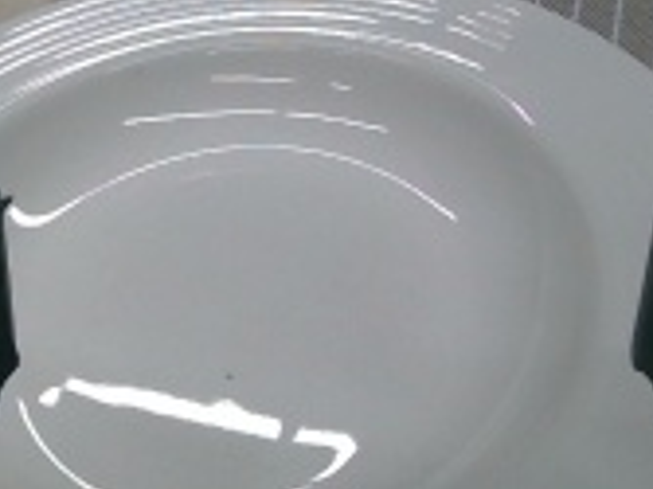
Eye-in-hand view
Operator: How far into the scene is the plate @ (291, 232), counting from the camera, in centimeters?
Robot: 20.9 cm.
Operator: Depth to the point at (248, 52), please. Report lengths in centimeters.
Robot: 23.3 cm.
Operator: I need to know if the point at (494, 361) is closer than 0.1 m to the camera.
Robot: No.
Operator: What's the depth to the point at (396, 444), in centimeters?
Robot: 16.6 cm.
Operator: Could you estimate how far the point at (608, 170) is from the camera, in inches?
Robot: 7.2 in.
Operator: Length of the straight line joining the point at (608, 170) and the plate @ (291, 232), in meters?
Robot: 0.074 m.
